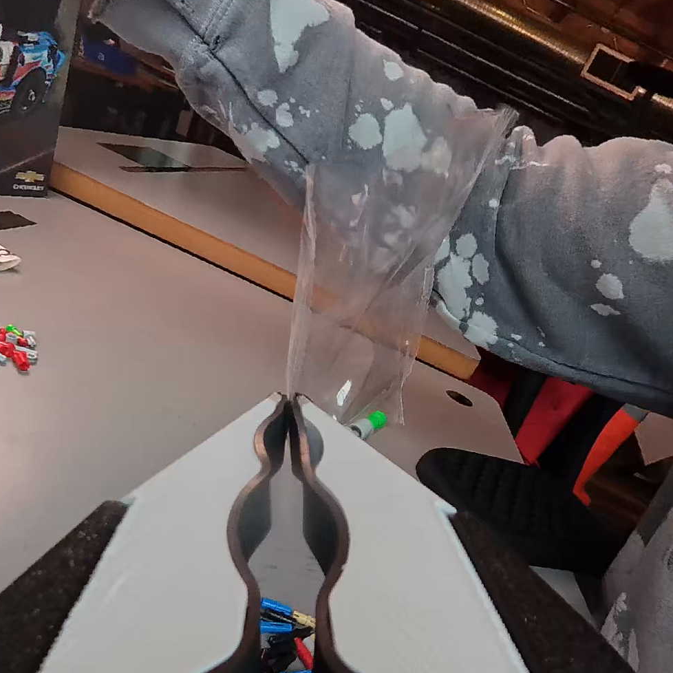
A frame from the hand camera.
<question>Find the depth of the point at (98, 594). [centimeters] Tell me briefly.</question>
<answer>From the viewpoint of this photo, the point at (98, 594) is 7.0 cm away.</answer>
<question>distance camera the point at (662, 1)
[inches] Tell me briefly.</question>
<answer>The camera is separated from the point at (662, 1) by 230.1 in.</answer>
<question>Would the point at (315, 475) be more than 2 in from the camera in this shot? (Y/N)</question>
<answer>Y</answer>
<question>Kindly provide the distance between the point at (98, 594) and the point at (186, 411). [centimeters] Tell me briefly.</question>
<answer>The distance separating the point at (98, 594) and the point at (186, 411) is roughly 32.6 cm.</answer>
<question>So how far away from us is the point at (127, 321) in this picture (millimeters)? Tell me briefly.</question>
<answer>Relative to the camera, the point at (127, 321) sits at a depth of 482 mm.</answer>
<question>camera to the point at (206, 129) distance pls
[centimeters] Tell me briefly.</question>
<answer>The estimated depth of the point at (206, 129) from the camera is 469.3 cm.</answer>
